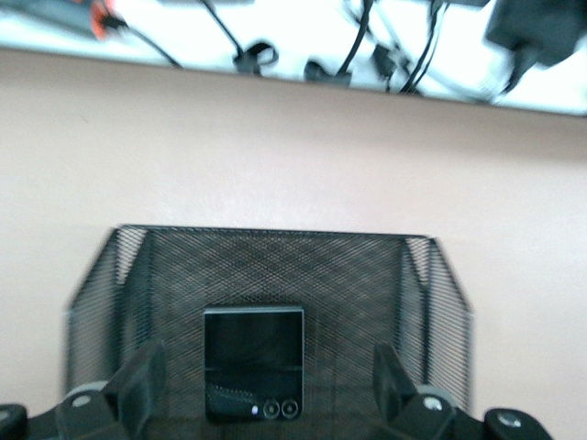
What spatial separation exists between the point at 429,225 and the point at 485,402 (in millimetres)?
191

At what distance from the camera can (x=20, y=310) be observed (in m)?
0.313

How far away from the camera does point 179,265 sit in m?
0.327

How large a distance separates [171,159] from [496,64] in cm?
34.2

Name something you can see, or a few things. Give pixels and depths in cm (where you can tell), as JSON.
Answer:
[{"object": "small squarish black phone", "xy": [253, 363], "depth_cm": 27.3}, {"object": "black mesh basket", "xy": [275, 236]}]

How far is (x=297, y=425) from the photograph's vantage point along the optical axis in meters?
0.335

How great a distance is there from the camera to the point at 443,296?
0.856 feet

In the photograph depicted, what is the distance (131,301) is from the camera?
294mm

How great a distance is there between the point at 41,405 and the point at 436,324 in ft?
1.135

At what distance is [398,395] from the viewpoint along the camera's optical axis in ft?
0.373

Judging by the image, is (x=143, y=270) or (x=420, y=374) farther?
(x=143, y=270)

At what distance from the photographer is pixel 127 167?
1.066 feet

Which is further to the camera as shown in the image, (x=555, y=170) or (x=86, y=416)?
(x=555, y=170)

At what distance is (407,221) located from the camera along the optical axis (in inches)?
13.91

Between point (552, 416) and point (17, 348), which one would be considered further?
point (552, 416)

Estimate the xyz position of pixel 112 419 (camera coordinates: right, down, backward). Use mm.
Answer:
(-53, 57, -101)

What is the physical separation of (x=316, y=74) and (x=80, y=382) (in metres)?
0.309

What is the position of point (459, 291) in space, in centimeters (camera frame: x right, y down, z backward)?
(11.1, 4.8, -24.0)
